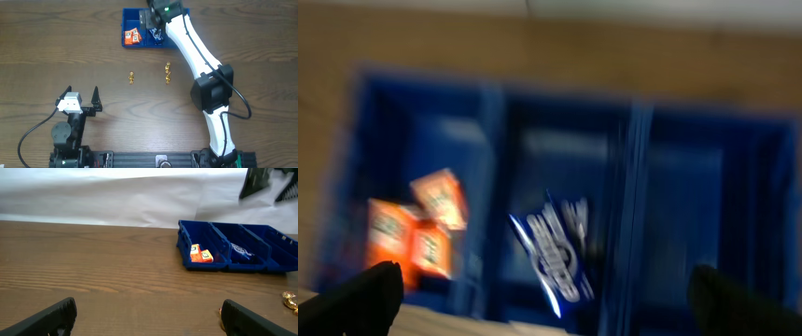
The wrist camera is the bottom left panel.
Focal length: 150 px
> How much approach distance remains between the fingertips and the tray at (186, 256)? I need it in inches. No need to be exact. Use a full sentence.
Moving straight along its axis, the tool tip reaches the level of the tray at (186, 256) after 11 inches.
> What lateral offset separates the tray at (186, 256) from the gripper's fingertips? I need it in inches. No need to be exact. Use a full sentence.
The lateral offset of the tray at (186, 256) from the gripper fingertips is 3 inches right.
